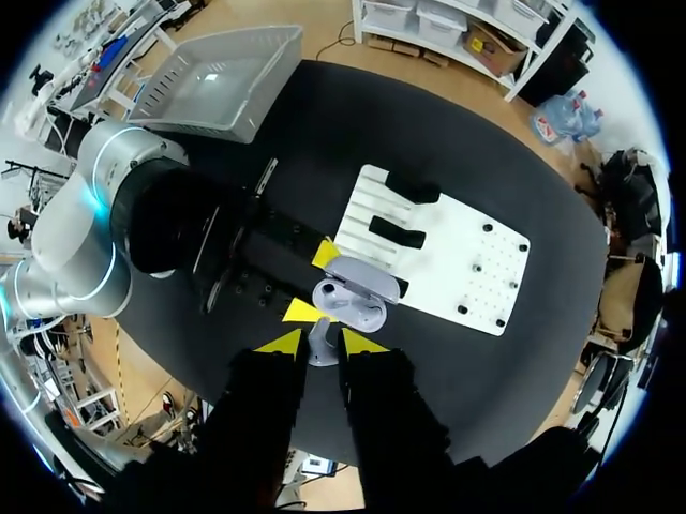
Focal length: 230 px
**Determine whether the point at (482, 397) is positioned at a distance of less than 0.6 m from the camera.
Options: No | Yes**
Yes

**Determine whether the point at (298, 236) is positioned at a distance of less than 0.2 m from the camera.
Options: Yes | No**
Yes

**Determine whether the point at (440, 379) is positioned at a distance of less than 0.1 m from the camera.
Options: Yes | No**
No

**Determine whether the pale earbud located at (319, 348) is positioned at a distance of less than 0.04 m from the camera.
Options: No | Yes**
No

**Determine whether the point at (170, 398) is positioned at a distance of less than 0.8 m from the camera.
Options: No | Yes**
No

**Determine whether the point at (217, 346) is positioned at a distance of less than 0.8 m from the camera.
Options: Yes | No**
Yes

